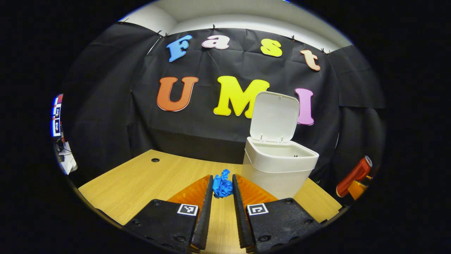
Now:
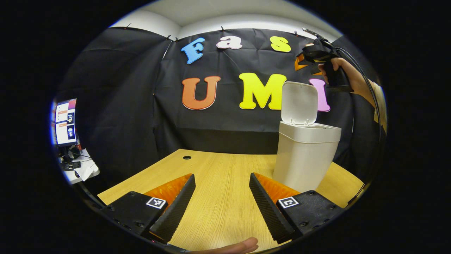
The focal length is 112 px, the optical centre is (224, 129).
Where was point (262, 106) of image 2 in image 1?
[237, 113]
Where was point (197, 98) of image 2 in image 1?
[171, 99]
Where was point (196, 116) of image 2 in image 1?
[169, 118]
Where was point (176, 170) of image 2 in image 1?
[143, 172]
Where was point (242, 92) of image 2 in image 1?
[218, 97]
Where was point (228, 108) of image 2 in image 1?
[202, 112]
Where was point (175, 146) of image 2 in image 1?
[147, 146]
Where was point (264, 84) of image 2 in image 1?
[243, 90]
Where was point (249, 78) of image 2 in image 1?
[228, 81]
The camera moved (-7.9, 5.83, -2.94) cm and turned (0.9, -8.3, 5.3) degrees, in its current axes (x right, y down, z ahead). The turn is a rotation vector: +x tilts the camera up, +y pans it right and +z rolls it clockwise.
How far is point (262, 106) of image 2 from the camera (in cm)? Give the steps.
Match in image 1: (237, 113)
Lens distortion: too large to triangulate
Depth ≈ 69.7 cm
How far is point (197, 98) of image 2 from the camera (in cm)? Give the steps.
Match in image 1: (171, 99)
Lens distortion: too large to triangulate
Depth ≈ 73.9 cm
